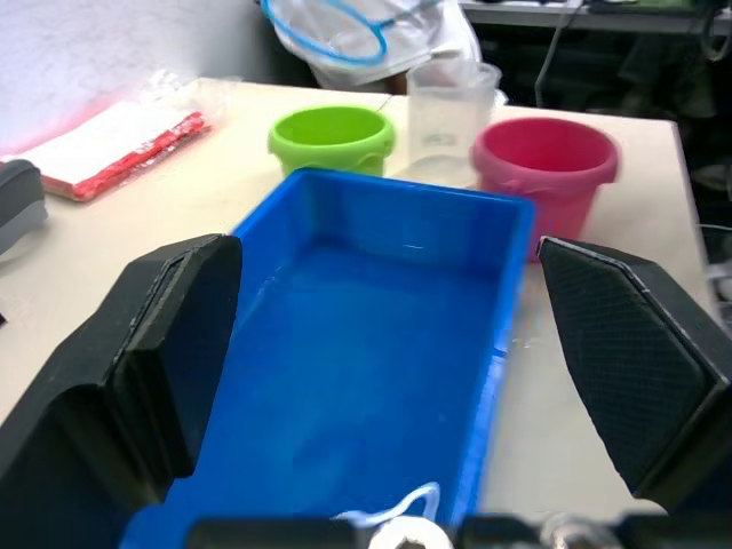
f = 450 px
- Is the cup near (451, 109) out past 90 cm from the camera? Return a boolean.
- False
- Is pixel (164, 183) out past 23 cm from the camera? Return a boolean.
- True
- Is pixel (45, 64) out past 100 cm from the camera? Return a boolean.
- False
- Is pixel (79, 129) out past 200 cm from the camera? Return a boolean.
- False
